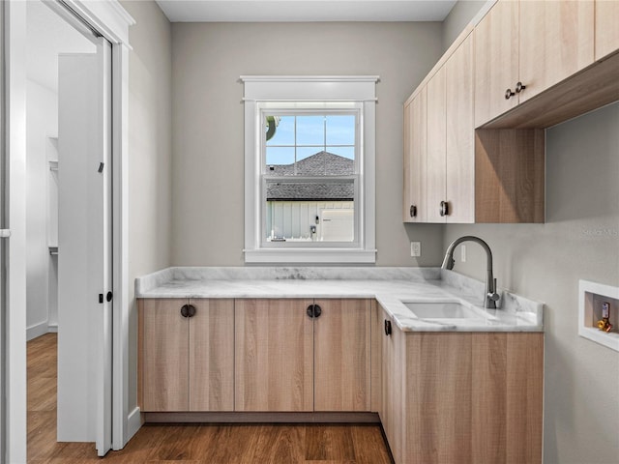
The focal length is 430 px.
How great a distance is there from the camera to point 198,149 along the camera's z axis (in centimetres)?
324

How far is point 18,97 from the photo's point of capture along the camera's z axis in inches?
61.0

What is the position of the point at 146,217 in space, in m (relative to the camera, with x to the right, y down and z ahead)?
(-1.04, -0.10, 2.77)

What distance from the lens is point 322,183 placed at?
3.35 m

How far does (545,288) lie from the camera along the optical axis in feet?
6.09

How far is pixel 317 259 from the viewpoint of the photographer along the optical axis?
10.7 feet

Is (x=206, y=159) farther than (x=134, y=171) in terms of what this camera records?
Yes

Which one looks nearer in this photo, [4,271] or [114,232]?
[4,271]

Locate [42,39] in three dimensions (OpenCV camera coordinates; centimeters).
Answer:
(-190, -137, 309)

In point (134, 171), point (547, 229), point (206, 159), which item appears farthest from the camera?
point (206, 159)

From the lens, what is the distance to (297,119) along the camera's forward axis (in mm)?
3326

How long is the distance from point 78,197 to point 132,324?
0.80 metres

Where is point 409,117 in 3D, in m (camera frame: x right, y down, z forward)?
(0.70, -0.80, 3.02)

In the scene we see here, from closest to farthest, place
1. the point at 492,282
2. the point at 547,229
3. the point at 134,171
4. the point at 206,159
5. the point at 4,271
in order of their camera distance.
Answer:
the point at 4,271
the point at 547,229
the point at 492,282
the point at 134,171
the point at 206,159

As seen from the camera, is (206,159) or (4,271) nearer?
(4,271)

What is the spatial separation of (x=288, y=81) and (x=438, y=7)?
116 centimetres

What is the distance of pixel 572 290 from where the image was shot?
168 centimetres

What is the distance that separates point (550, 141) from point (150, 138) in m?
2.30

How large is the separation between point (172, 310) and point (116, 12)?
1.69 m

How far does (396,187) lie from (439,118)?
956 millimetres

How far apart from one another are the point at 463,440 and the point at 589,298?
0.80m

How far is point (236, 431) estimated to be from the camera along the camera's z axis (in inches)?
103

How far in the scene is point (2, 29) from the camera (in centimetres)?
149
